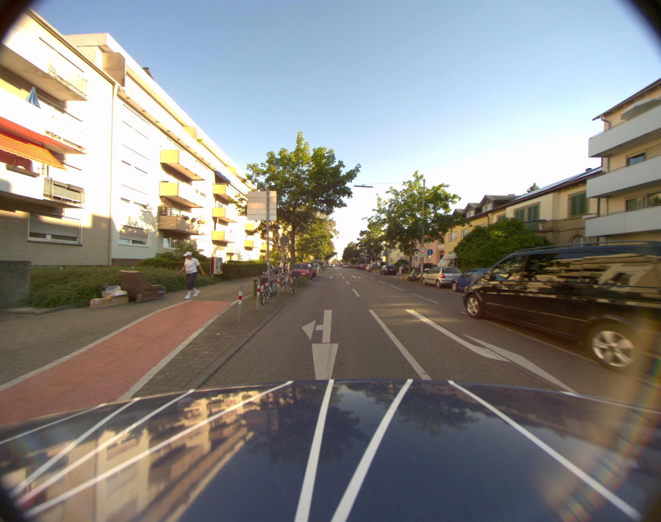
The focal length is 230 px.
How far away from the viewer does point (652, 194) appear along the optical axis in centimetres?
1376

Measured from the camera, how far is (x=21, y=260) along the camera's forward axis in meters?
10.6

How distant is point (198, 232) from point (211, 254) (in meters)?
5.89

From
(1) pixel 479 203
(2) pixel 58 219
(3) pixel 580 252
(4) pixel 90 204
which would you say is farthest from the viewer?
(1) pixel 479 203

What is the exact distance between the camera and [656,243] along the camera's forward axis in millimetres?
13515

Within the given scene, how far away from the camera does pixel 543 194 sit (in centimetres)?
2011

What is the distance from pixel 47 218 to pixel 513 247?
1078 inches

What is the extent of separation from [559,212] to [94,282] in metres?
29.2

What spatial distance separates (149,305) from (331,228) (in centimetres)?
4869

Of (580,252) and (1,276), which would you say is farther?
(580,252)

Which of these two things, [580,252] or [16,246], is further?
[580,252]

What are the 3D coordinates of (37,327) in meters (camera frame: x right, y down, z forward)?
(-6.37, 1.39, 5.03)

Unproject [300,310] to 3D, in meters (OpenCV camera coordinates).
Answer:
(-1.07, 1.62, 8.01)

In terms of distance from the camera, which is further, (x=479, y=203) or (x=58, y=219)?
(x=479, y=203)

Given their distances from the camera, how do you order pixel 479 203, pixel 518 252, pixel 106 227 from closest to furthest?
1. pixel 106 227
2. pixel 518 252
3. pixel 479 203

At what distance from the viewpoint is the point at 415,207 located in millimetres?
22264

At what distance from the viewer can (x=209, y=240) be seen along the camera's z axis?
26.5m

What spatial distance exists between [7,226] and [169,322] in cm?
1129

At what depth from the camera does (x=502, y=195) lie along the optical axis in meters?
29.2

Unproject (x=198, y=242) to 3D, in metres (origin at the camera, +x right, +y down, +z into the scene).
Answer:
(-14.13, -2.28, 24.60)

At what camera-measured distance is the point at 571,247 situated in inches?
726

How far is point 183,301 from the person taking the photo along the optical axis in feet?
27.0

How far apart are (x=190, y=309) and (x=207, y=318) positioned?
149 centimetres
